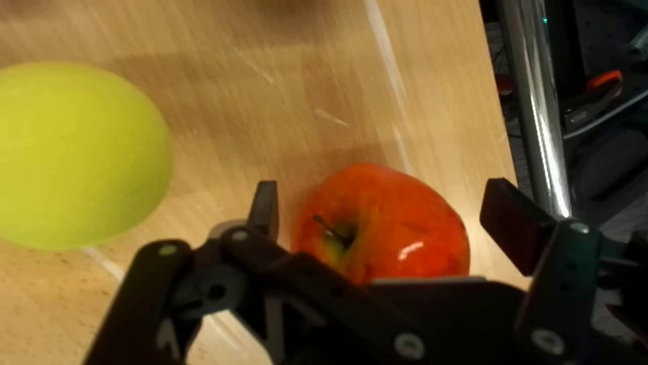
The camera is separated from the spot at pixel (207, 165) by 0.184 metres.
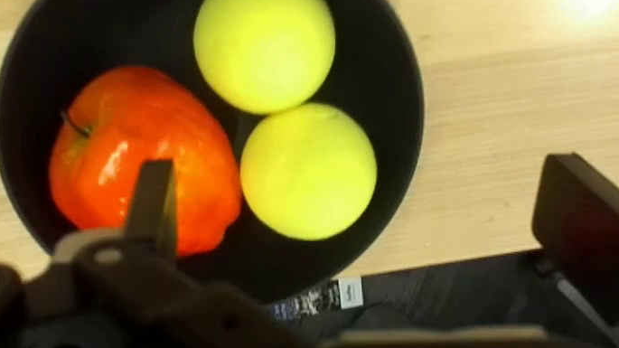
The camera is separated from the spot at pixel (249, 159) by 0.276 metres.
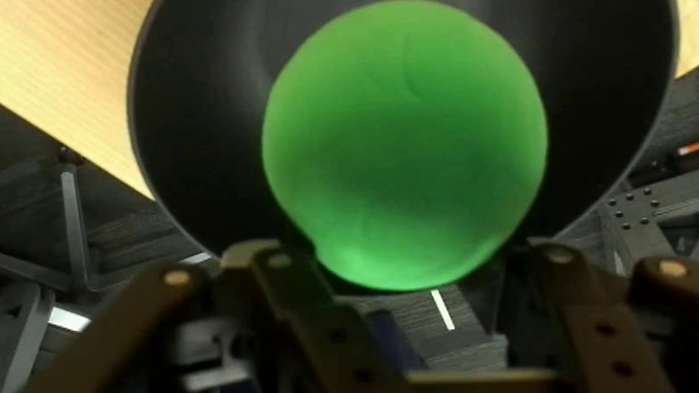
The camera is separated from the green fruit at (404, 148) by 0.134 metres.
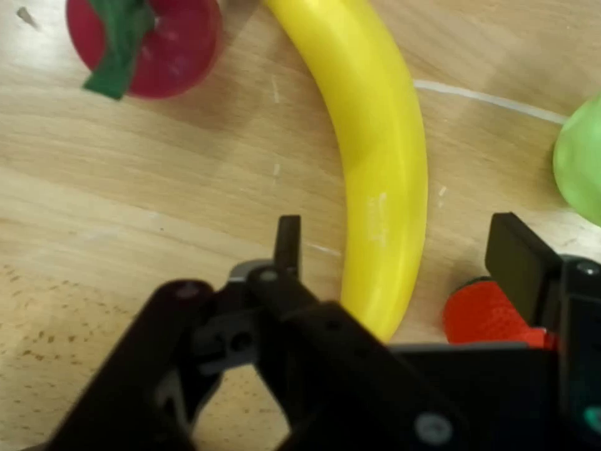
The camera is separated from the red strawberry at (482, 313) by 0.189 metres.
